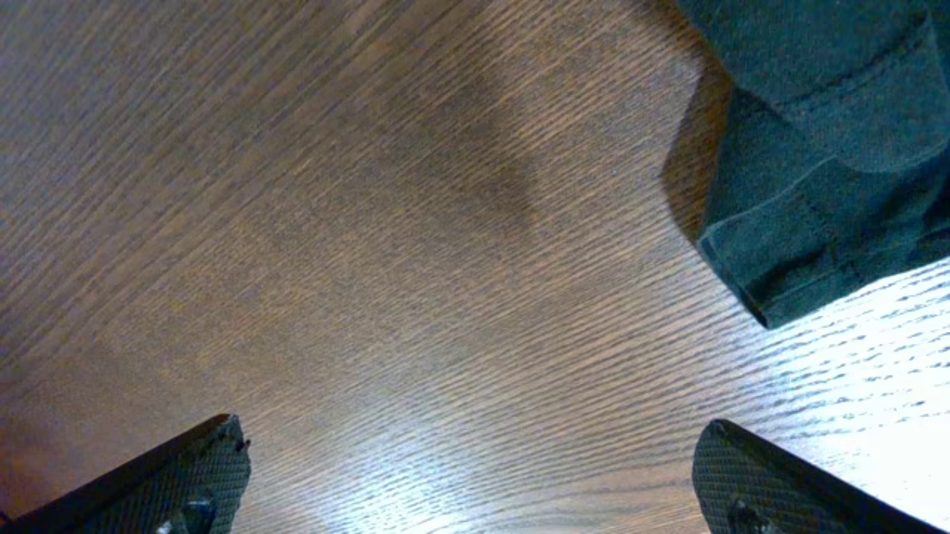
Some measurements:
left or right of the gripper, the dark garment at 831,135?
My answer: right.
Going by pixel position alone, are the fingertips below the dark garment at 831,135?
Yes.
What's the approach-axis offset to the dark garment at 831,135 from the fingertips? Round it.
Around 3 centimeters forward.
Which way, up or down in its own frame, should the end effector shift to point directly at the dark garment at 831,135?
It's up in the gripper's frame.
